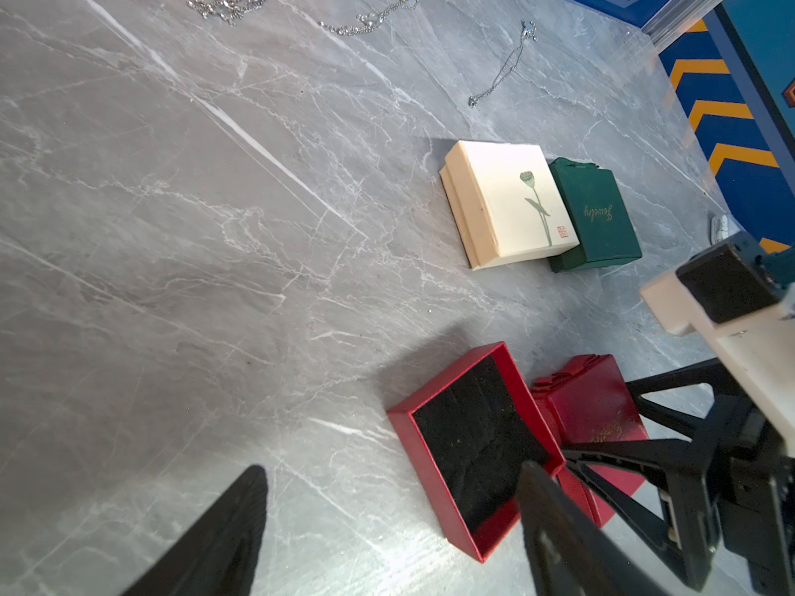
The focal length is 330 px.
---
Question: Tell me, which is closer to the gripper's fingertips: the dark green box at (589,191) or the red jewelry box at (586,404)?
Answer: red jewelry box

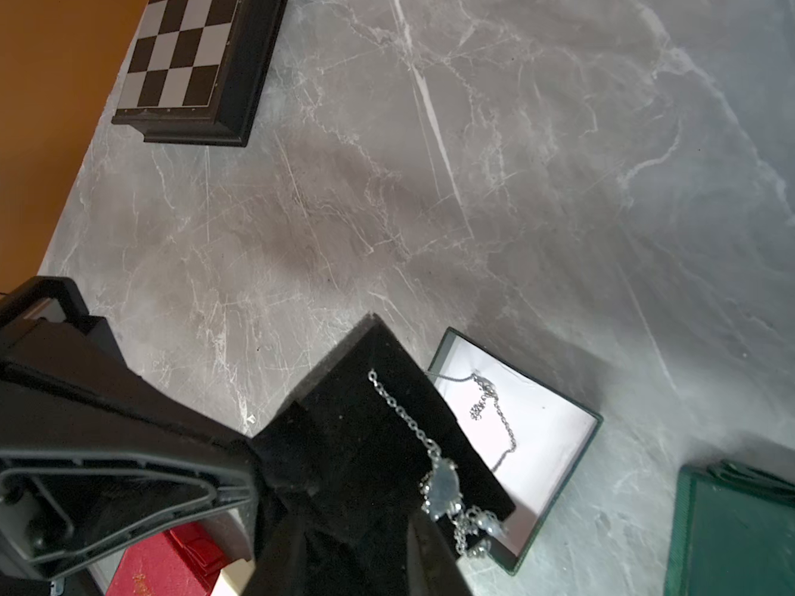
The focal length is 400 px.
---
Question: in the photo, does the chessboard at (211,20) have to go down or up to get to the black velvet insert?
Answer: down

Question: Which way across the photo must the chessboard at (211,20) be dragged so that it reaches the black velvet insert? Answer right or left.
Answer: right

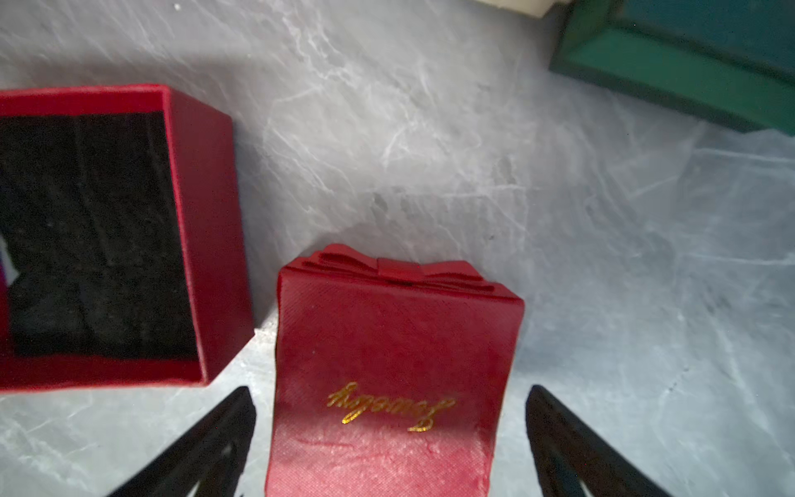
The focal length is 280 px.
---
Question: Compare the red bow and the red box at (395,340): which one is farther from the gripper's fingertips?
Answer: red bow

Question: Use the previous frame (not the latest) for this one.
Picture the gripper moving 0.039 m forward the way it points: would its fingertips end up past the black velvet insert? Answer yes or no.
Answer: yes

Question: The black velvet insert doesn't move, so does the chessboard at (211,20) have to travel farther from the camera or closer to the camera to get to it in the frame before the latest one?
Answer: closer

